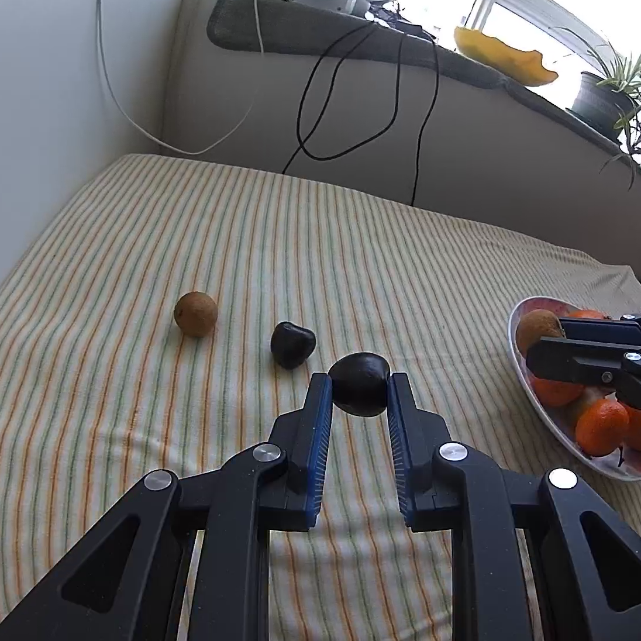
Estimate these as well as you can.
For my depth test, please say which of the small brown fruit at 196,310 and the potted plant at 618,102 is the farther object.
The potted plant
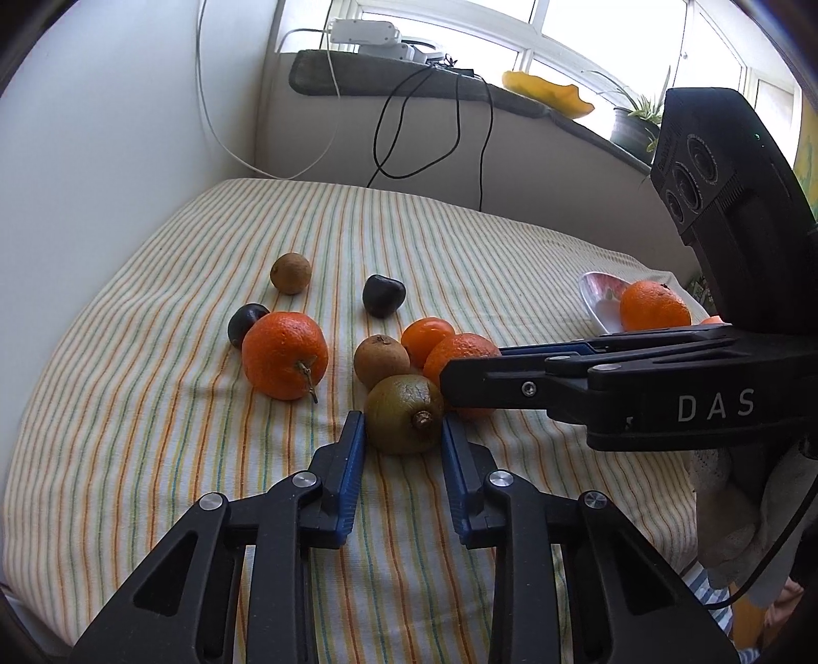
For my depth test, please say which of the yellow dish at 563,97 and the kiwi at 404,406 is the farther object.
The yellow dish
